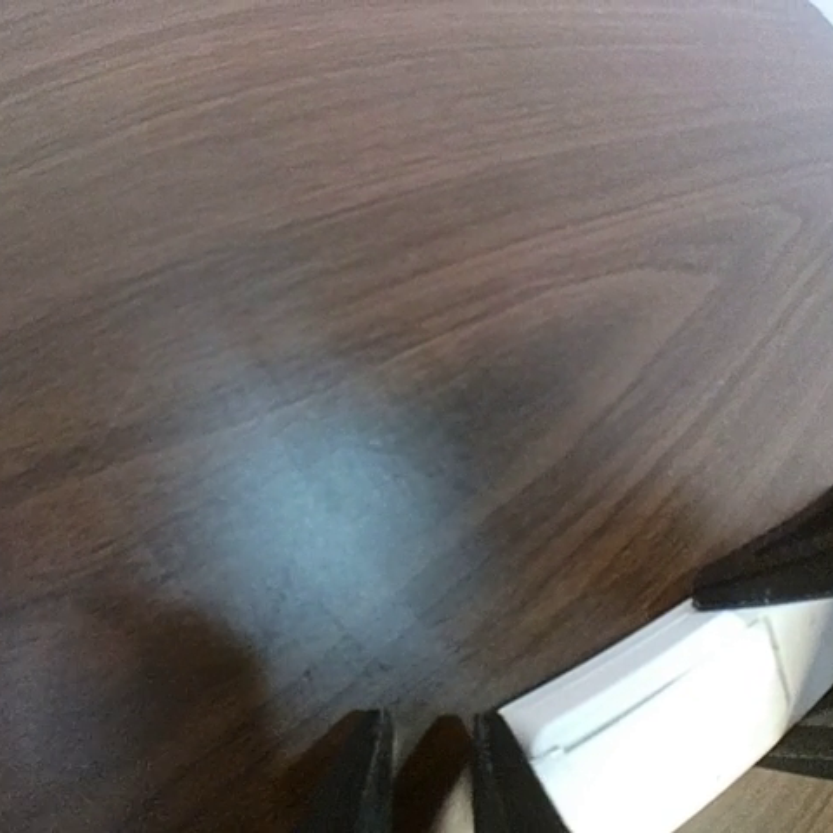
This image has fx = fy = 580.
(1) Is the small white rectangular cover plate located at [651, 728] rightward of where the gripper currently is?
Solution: yes
